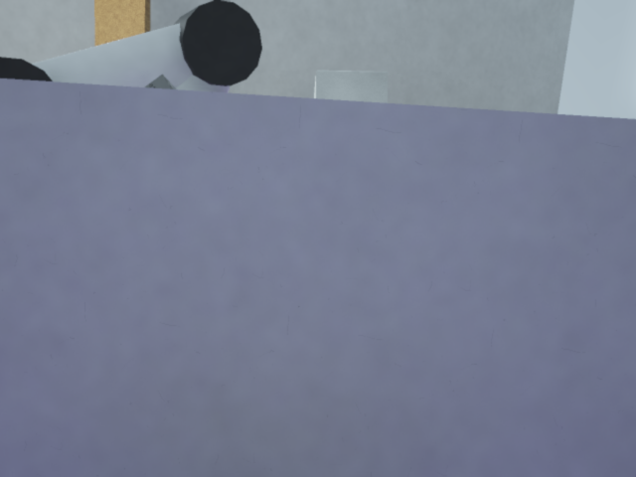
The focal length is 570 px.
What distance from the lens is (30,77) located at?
2.088 feet

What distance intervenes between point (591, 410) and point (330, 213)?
16.2 cm

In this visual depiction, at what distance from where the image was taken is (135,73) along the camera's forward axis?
71.0cm

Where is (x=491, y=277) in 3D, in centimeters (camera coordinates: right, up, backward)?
(8.1, -1.8, -26.7)

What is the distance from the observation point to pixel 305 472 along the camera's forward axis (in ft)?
0.949

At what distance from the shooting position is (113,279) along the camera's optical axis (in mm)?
269

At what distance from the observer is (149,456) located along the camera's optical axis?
0.945 feet

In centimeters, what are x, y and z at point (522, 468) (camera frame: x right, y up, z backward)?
(10.3, -11.6, -28.8)

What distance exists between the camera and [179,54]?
0.732m

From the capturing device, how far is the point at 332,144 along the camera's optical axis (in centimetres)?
25.5

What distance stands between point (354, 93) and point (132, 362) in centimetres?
18.8

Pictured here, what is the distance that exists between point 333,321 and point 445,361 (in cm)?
5.8

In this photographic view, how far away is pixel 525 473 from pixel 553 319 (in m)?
0.082

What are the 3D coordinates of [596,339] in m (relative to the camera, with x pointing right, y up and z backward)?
(0.133, -0.048, -0.273)

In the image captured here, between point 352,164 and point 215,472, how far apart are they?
0.558 feet

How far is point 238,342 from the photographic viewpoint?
0.901 feet

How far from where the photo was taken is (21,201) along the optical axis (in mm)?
261
